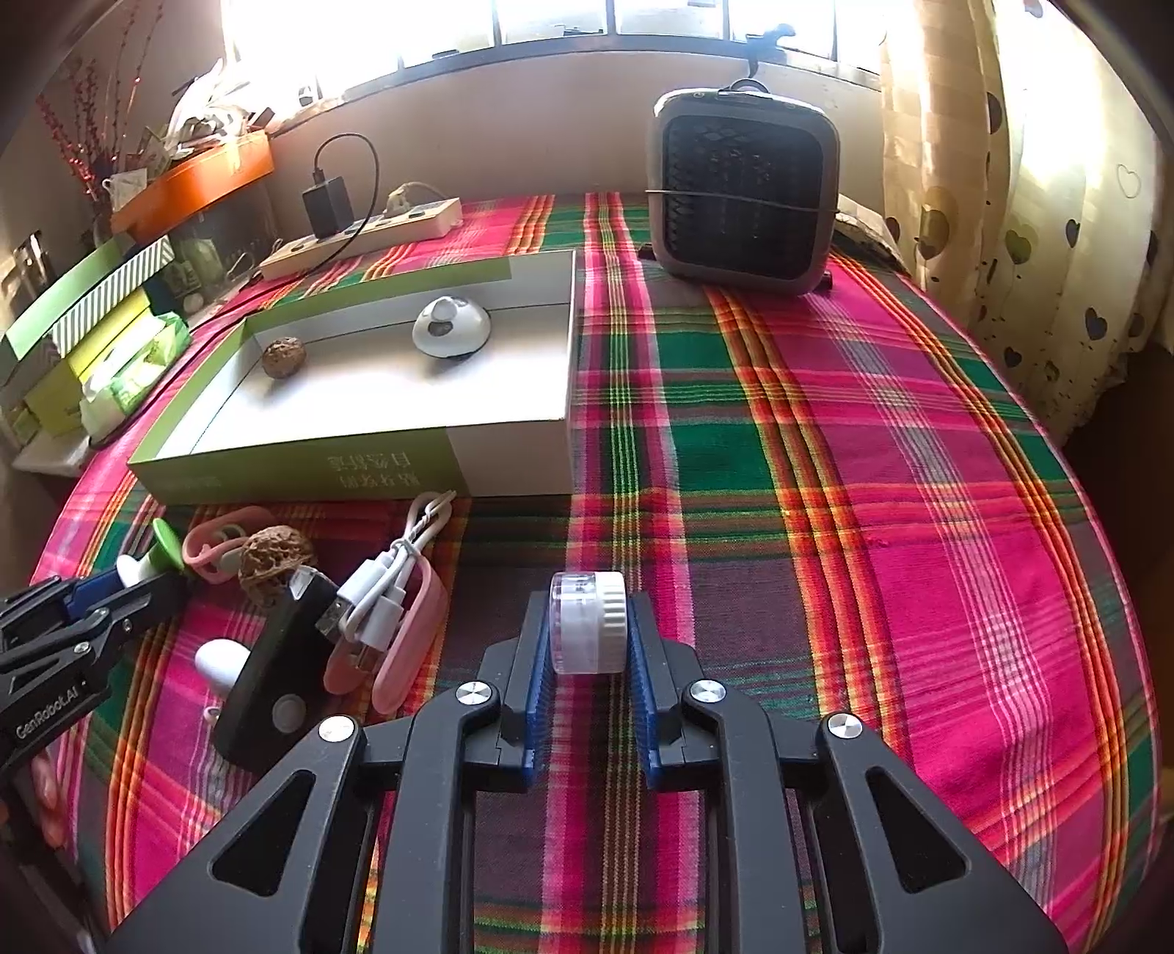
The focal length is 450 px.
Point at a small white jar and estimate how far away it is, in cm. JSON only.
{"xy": [588, 624], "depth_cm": 10.4}
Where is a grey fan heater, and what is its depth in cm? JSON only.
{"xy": [742, 195], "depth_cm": 20.8}
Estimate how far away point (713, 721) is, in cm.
7.1
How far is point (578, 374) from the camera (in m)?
0.21
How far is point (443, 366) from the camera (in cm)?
21.9
